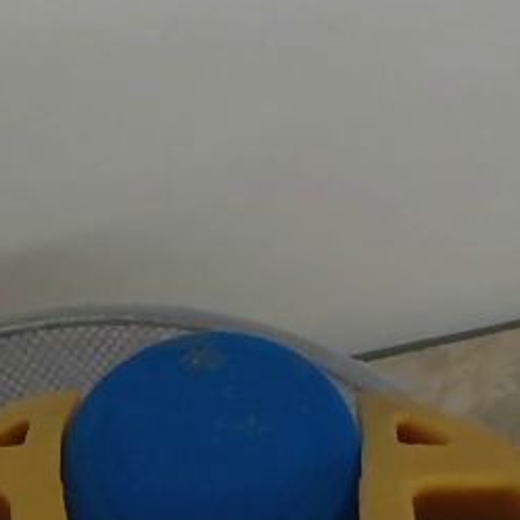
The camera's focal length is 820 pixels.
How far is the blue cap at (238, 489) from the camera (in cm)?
7.6
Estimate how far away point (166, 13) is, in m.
0.434
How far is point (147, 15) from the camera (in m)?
0.433
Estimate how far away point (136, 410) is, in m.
0.081
